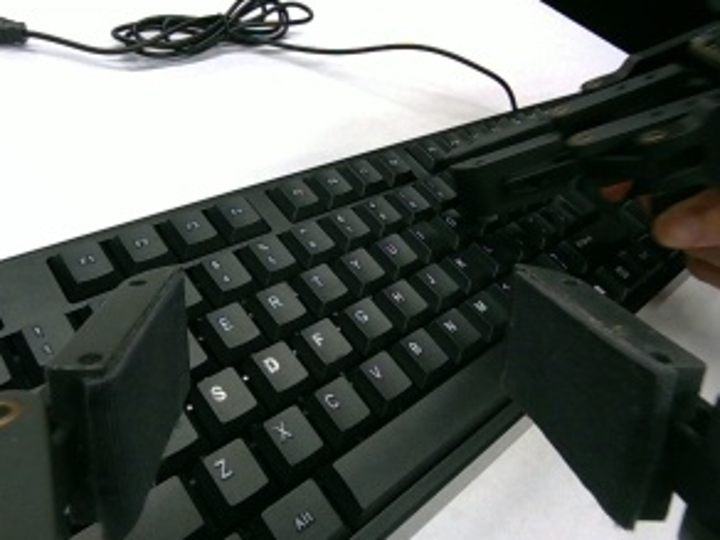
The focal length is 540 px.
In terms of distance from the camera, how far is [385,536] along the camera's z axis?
146mm

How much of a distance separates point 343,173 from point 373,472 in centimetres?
12.9

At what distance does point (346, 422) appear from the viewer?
0.156m

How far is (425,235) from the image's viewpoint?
223 millimetres

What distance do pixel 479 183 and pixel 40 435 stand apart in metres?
0.185

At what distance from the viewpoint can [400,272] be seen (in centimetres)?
20.7

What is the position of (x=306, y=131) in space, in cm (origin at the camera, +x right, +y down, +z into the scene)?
(-2.9, -7.4, 28.6)

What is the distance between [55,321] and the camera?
0.144m

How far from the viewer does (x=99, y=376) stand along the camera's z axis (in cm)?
6.2

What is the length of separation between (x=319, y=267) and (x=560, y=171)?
98 mm

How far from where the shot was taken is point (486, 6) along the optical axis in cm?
52.2

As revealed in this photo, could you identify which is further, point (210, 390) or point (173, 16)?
point (173, 16)

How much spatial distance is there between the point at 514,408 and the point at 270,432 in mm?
88

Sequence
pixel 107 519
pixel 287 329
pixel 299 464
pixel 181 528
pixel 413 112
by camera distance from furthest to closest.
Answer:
1. pixel 413 112
2. pixel 287 329
3. pixel 299 464
4. pixel 181 528
5. pixel 107 519

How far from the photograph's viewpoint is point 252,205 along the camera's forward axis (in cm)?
20.1

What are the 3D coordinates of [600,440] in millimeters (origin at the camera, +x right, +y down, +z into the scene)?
(34, 25, 81)

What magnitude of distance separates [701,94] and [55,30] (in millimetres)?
305

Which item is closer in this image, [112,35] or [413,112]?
[112,35]

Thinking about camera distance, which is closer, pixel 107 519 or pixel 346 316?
pixel 107 519

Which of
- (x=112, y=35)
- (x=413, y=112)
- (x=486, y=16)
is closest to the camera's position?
(x=112, y=35)

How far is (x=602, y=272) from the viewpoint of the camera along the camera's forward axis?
250mm

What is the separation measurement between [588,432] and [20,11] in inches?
13.46

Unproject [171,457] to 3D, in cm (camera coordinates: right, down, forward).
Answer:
(-4.8, 4.8, 13.3)
